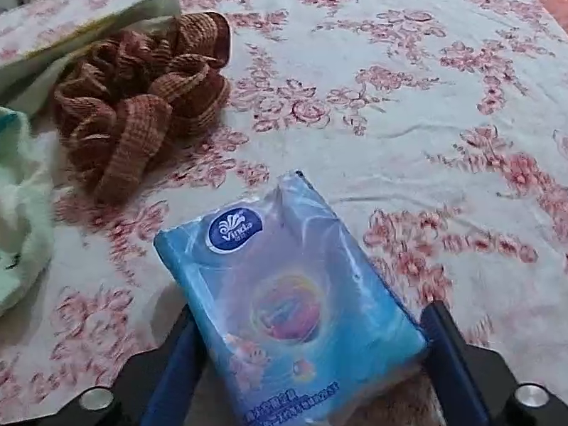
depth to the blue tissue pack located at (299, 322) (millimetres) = 102
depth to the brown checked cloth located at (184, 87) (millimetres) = 166
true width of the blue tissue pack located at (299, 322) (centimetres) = 5
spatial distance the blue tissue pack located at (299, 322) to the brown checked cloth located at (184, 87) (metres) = 0.11
